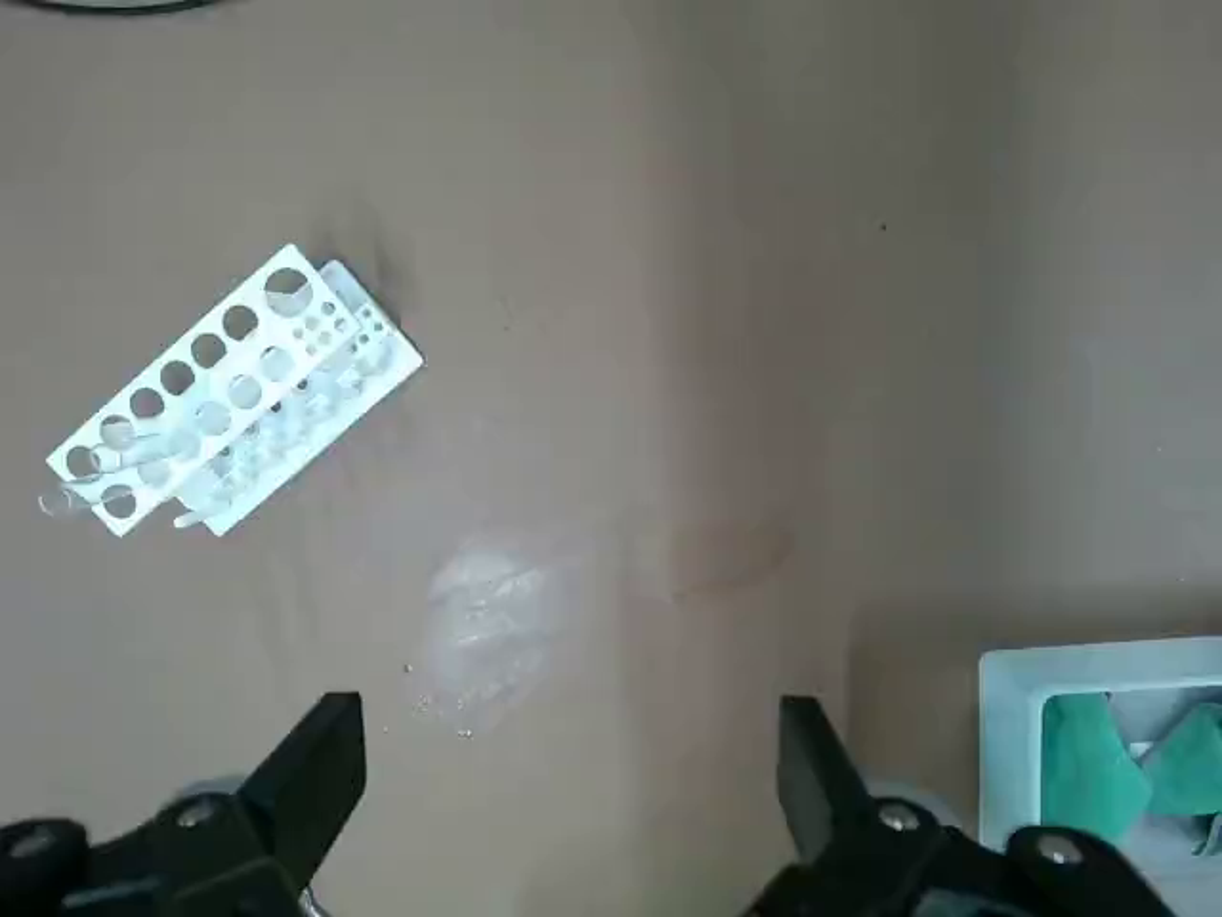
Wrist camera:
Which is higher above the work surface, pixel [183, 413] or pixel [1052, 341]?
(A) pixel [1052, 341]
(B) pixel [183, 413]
B
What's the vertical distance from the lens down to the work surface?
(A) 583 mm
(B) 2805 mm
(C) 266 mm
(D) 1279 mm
A
